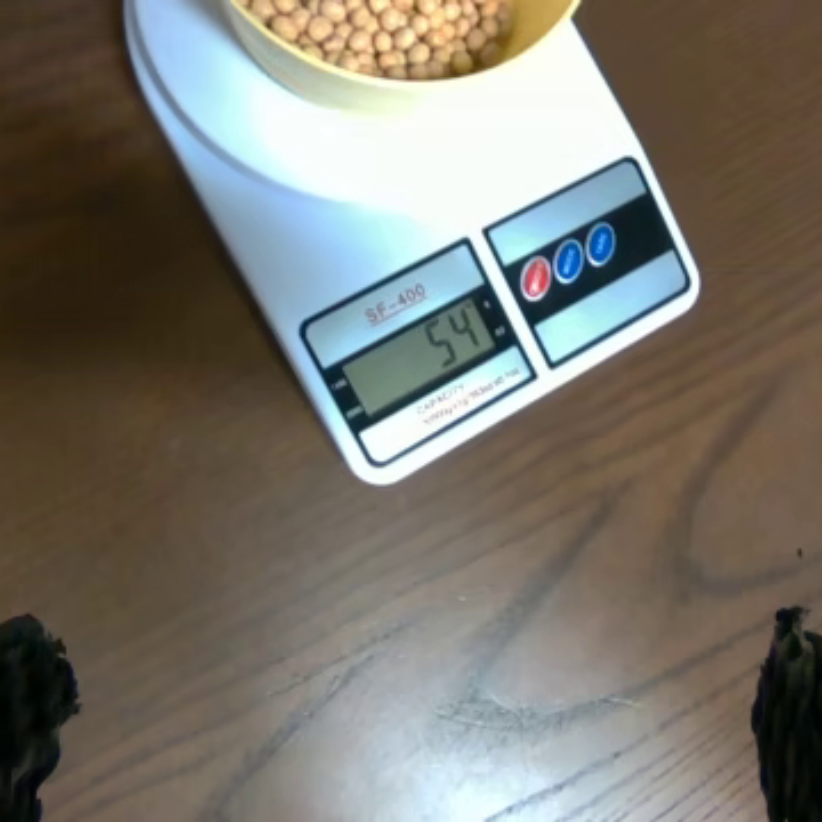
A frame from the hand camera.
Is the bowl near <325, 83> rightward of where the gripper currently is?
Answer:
no
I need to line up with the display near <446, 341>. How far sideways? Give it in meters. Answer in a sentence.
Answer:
For the fingers to line up with the display near <446, 341>, the hand should shift 0.009 m to the right.
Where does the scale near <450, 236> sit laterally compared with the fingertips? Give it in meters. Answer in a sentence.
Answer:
The off-center distance of the scale near <450, 236> from the gripper centerline is 0.011 m to the right.
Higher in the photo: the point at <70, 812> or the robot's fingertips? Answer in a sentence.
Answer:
In the photo, the robot's fingertips appear higher than the point at <70, 812>.
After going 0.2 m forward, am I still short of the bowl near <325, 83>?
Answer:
no
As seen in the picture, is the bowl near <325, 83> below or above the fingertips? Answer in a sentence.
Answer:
In the picture, the bowl near <325, 83> is above the fingertips.
